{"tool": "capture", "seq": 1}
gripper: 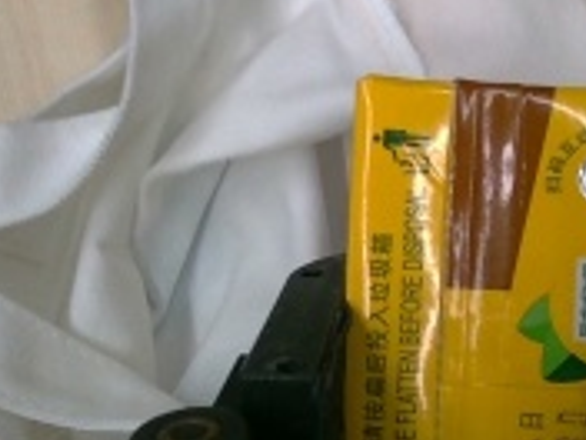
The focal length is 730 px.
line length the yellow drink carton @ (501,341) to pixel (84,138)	14 centimetres
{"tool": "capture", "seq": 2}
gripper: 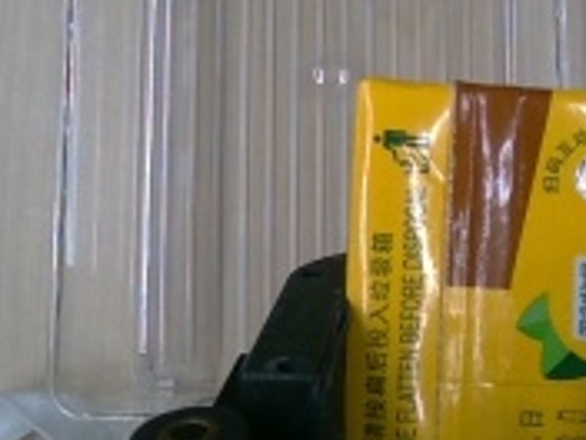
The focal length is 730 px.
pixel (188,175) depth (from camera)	31 centimetres
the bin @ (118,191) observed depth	31 centimetres
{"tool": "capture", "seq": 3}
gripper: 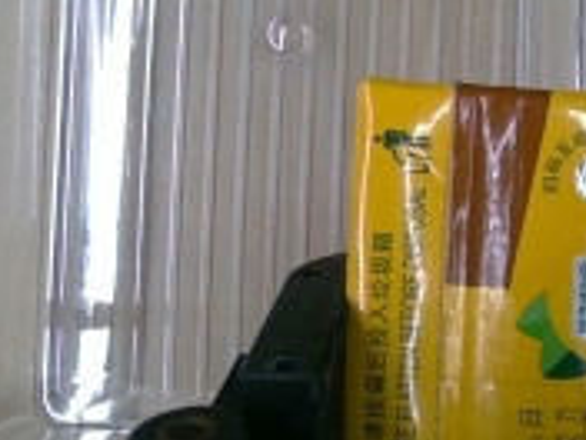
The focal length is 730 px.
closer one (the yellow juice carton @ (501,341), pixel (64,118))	the yellow juice carton @ (501,341)
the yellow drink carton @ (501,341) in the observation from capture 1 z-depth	7 centimetres
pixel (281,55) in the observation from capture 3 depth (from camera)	24 centimetres
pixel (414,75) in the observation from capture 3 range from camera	24 centimetres
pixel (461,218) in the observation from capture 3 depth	7 centimetres
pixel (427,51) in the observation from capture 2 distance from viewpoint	31 centimetres
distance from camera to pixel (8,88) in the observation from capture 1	24 centimetres
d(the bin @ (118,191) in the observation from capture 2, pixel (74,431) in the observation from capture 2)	10 centimetres
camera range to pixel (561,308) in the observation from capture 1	7 centimetres
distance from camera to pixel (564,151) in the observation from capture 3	7 centimetres
